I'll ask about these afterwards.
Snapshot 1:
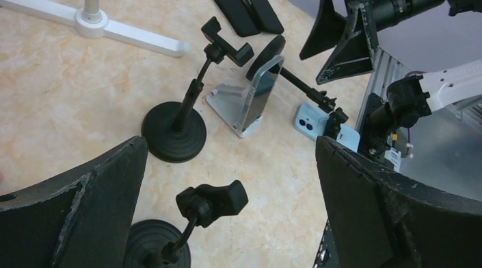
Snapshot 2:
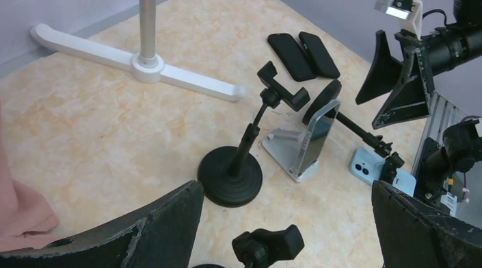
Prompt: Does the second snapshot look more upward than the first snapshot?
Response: yes

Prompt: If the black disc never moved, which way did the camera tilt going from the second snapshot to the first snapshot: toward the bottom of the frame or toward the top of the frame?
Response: toward the bottom of the frame

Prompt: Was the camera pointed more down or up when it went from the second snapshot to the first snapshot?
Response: down

